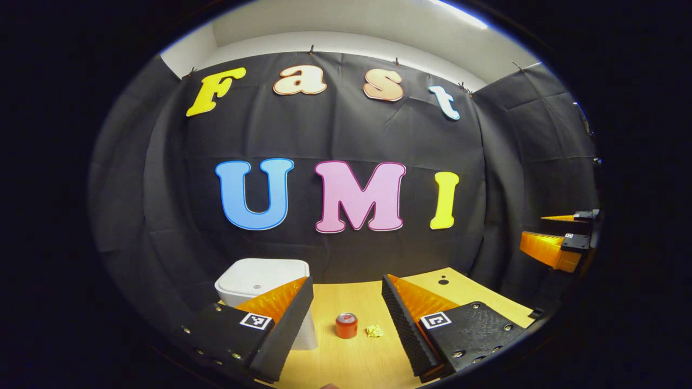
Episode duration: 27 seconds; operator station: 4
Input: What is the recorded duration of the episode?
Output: 27 seconds
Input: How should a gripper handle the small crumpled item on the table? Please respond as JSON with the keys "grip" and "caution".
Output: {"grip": "Close the jaws gently around its sides", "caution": "Avoid knocking the object standing beside it"}
Input: Which of these two is further from the camera: the can at pixel 346,326, point 371,326? Return JSON.
Output: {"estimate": "point 371,326"}
Input: how far apart the bin at pixel 259,283 and the can at pixel 346,326
Answer in centimeters. Return JSON.
Output: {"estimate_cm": 26.7}
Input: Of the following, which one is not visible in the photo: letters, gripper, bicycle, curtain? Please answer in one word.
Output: Bicycle
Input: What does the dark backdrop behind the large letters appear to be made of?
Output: It appears to be made of fabric.
